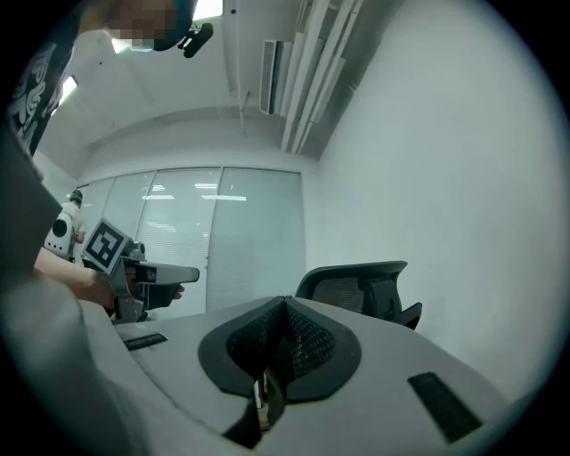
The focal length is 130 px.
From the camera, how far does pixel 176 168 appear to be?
5.103 feet

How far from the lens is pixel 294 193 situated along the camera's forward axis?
5.671 ft

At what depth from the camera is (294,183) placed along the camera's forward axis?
1771 mm

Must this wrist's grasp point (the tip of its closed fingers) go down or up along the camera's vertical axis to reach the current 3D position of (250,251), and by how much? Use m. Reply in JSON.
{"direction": "down", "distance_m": 0.227}

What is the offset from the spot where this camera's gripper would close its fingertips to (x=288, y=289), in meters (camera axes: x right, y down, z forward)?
(0.038, 0.644, 1.282)

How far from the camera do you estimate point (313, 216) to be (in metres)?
1.674

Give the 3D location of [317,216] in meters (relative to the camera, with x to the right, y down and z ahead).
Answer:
(0.410, -0.118, 1.683)

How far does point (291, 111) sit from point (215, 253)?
185.3 cm

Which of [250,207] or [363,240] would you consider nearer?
[363,240]

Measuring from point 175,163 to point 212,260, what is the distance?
1550 millimetres

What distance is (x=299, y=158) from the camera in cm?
190.2

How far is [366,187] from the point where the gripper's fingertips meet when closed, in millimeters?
1132

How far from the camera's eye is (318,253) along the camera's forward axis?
5.109 ft

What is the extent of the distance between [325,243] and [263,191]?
3.318 ft

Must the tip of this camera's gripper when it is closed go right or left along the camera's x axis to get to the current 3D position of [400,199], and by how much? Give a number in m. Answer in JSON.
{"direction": "right", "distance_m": 0.692}

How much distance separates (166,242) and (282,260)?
140.2 cm

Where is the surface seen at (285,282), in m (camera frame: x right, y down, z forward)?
(0.002, 0.620, 1.405)

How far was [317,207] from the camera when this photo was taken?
5.639 ft

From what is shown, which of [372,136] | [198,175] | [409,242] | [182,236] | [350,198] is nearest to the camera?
[409,242]

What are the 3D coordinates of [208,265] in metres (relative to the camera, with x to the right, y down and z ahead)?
(-0.830, 0.432, 1.317)

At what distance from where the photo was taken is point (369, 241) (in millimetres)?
910

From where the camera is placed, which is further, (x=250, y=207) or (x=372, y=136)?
(x=250, y=207)

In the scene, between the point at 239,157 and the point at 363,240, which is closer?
the point at 363,240

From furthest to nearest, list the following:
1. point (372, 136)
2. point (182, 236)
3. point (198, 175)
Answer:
point (198, 175)
point (182, 236)
point (372, 136)

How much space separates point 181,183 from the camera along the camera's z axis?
4.977 feet

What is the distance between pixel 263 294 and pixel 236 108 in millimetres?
2747

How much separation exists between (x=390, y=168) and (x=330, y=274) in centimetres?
89.0
